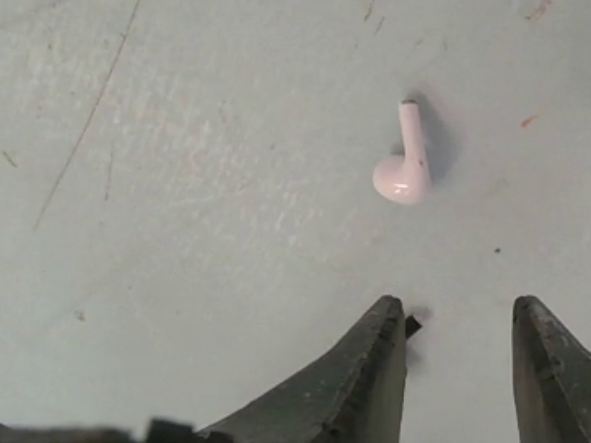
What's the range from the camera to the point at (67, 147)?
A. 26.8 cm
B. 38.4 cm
A.
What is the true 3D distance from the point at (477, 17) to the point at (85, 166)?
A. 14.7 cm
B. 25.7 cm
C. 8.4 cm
A.
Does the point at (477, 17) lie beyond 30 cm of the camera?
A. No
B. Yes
A.
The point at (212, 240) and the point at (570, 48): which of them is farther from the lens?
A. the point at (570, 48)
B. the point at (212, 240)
B.
